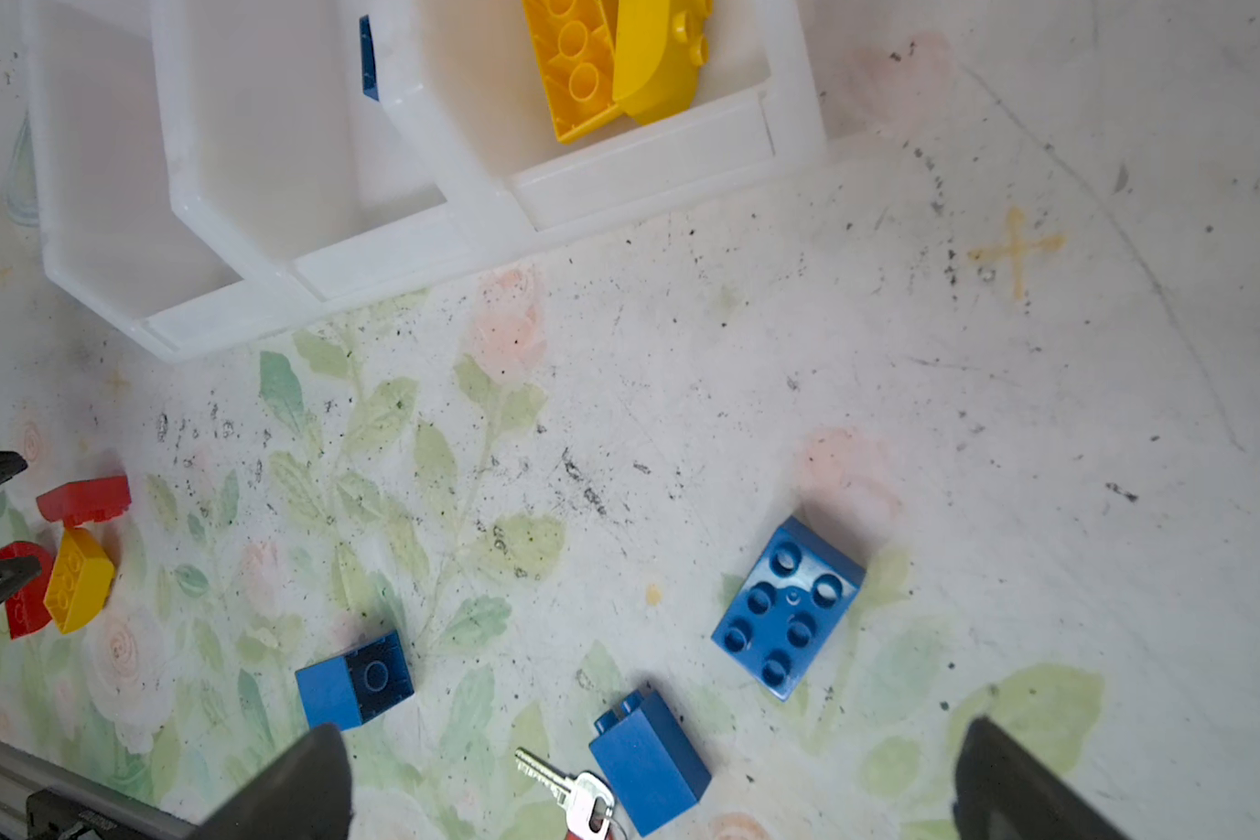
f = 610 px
The longest visible dimension of the studded blue lego located at x=799, y=591 is 50 millimeters.
The scene depth at the studded blue lego located at x=799, y=591 is 206 millimeters.
